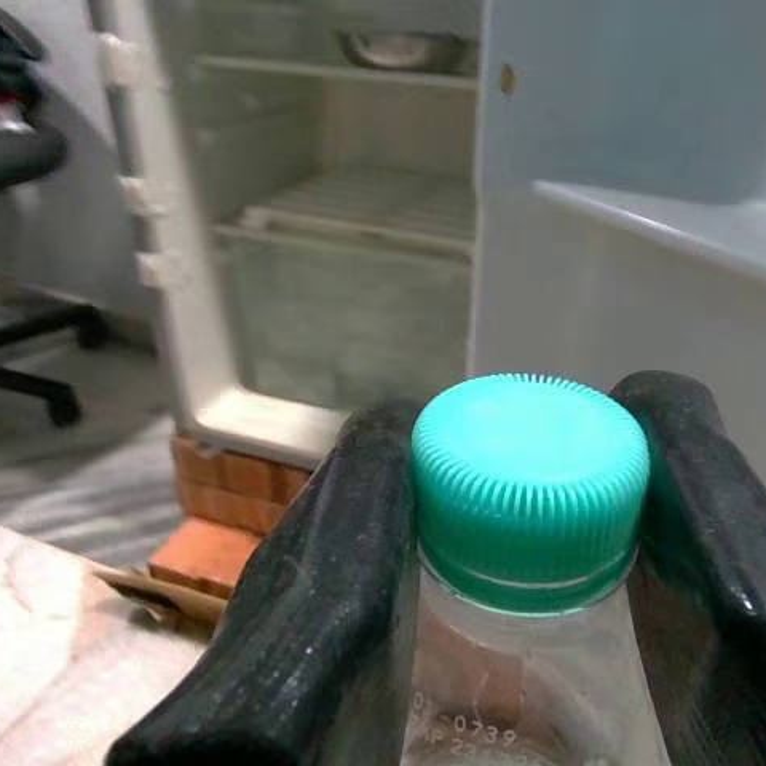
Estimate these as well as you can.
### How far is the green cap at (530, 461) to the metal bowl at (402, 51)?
The distance is about 62.2 cm.

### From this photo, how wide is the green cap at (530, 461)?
About 2.6 cm across.

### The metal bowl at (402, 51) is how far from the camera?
60.3 cm from the camera.

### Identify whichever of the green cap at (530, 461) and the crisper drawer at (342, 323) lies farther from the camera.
It would be the crisper drawer.

